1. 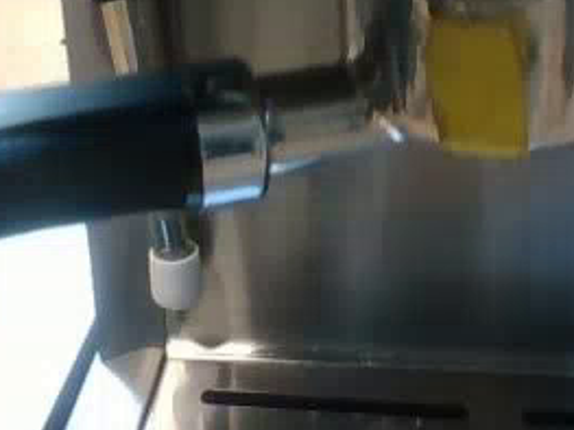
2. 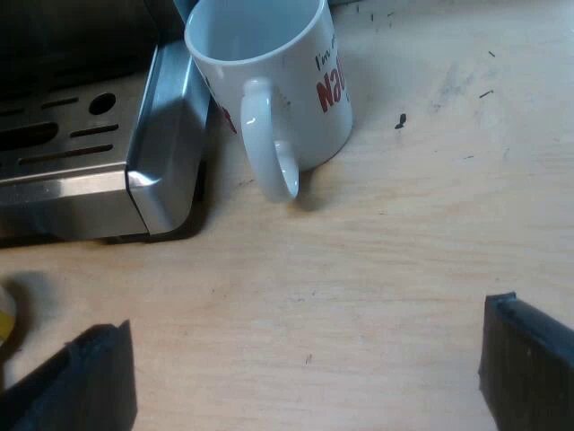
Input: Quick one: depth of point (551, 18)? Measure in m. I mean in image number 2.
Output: 0.375m
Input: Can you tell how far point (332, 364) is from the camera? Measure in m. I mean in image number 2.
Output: 0.281m
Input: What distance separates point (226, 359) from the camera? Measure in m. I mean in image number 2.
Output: 0.298m
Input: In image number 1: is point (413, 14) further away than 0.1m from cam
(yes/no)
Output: yes
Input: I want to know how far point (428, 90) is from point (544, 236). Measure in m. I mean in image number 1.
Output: 0.106m
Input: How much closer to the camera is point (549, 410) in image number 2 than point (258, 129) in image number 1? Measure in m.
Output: 0.143m
